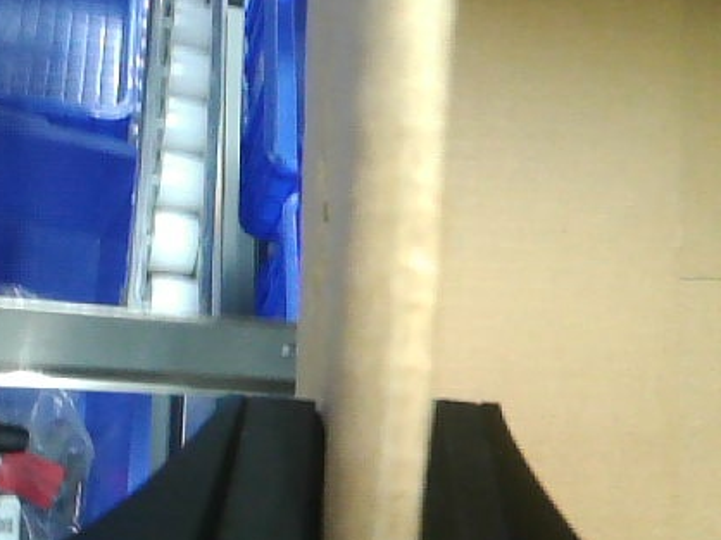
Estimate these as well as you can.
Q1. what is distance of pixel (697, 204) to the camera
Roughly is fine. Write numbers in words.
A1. Thirty-four centimetres

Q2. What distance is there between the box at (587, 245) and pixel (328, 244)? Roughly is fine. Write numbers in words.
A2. Twenty-six centimetres

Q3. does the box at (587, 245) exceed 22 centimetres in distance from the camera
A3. Yep

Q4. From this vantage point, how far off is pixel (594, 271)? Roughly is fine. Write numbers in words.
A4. Thirty-three centimetres

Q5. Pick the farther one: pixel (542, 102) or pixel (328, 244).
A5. Pixel (542, 102)

